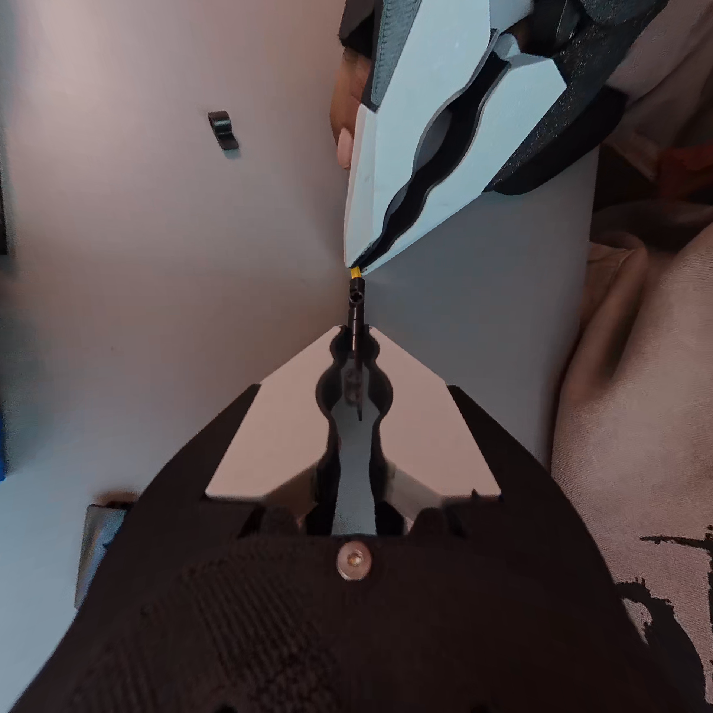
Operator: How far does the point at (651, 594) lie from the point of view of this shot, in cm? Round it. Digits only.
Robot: 16
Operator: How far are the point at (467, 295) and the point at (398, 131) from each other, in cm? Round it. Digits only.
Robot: 11
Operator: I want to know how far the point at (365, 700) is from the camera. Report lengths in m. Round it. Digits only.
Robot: 0.04
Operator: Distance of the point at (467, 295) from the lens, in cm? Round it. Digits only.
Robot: 19
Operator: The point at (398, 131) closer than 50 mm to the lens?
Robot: No.
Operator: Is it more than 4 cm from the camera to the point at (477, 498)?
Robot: Yes.
